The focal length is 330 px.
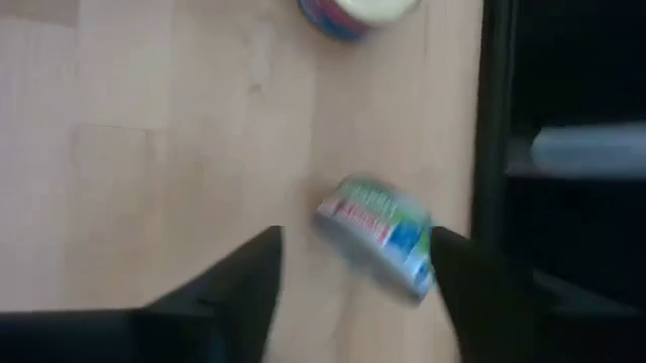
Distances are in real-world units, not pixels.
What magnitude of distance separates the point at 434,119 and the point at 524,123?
8.9 centimetres

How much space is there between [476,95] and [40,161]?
0.32 m

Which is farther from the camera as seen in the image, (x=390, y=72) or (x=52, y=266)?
(x=390, y=72)

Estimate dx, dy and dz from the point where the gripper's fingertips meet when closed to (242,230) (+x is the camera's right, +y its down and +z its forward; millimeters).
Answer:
(-64, 12, 104)

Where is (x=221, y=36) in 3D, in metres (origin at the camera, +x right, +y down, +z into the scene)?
(-0.065, -0.091, 0.202)

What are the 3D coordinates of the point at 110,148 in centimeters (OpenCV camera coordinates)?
(-12.0, -1.9, 18.2)

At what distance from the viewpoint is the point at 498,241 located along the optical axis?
0.932 feet

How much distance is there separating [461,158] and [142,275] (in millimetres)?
257

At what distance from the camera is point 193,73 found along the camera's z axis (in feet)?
0.65

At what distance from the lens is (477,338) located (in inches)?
2.92

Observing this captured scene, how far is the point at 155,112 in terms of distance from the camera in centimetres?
19.0

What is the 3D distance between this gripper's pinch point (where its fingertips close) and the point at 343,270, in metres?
0.14

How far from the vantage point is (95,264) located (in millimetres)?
181

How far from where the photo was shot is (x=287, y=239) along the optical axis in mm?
226

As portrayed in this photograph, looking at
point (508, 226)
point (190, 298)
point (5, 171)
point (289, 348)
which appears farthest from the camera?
point (508, 226)

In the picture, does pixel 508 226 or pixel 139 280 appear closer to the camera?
pixel 139 280

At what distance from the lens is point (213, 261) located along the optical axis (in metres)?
0.21

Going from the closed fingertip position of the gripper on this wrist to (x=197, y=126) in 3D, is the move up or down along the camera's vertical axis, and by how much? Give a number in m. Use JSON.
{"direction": "up", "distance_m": 0.053}

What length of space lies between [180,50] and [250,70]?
4.2cm

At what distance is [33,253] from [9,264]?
0.035 ft

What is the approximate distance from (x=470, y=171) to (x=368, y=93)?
0.12 m

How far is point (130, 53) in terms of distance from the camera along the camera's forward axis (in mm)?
183

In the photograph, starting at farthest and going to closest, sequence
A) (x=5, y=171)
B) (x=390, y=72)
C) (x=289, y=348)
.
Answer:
1. (x=390, y=72)
2. (x=289, y=348)
3. (x=5, y=171)

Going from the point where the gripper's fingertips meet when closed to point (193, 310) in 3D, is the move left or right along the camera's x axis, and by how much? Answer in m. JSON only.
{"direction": "left", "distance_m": 0.033}

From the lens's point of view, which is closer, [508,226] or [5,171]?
[5,171]

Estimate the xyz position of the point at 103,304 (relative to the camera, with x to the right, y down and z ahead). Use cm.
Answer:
(-12.6, 6.9, 18.4)

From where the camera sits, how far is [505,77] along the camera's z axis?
28.0cm
